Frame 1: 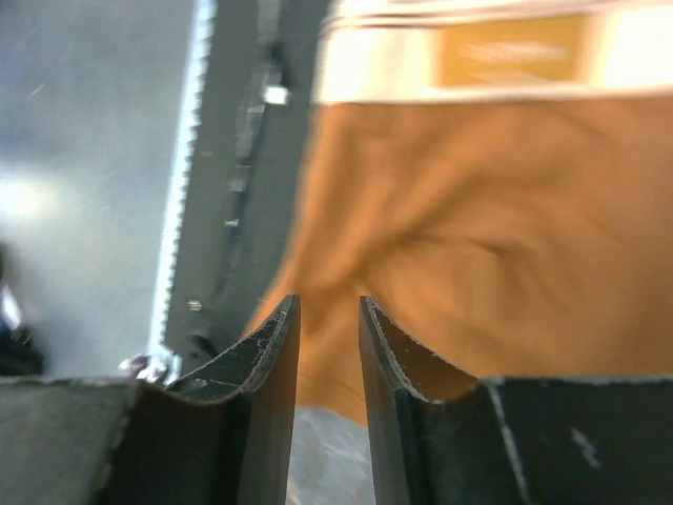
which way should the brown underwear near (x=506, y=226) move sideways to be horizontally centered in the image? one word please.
Left

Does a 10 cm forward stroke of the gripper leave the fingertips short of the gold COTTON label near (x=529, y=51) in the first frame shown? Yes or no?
No

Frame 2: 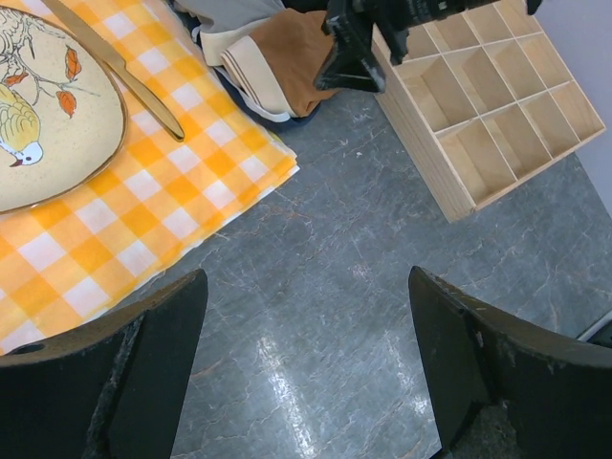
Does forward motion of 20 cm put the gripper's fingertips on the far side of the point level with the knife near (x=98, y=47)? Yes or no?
No

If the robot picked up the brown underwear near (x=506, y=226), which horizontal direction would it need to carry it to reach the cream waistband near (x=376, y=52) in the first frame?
Left

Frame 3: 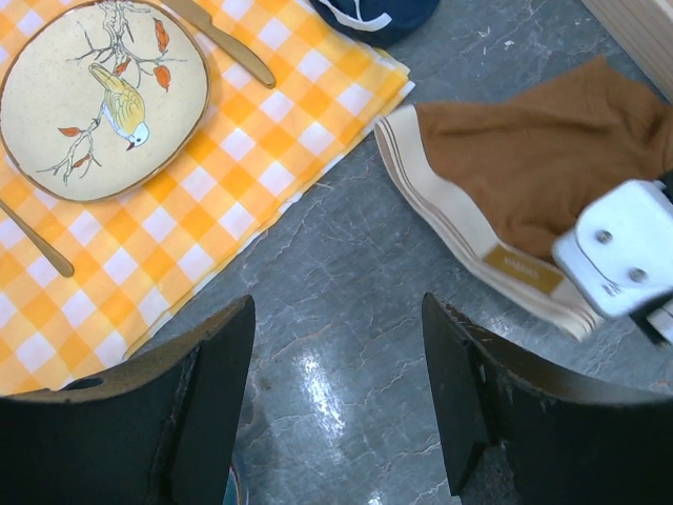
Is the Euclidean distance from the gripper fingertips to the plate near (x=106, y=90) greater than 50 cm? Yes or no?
No

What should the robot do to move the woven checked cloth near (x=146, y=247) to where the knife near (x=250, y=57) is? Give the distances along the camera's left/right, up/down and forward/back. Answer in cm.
Right 8.7 cm / up 17.9 cm / forward 2.4 cm

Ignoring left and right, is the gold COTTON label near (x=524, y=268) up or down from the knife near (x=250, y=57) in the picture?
Down

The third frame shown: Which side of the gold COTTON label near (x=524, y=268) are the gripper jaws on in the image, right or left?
Left

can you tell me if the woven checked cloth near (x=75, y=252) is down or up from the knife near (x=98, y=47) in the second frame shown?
Down

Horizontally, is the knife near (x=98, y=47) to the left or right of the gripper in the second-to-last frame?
Left

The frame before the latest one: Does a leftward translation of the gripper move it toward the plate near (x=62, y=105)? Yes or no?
Yes

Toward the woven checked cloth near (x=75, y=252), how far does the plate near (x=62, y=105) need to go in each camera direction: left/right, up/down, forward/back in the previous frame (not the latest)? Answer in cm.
Right 3.0 cm / down 13.5 cm / back 2.8 cm

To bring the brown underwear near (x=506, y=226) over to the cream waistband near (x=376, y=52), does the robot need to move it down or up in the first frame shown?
Up

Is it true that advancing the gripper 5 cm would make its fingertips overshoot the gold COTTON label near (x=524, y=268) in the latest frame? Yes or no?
No

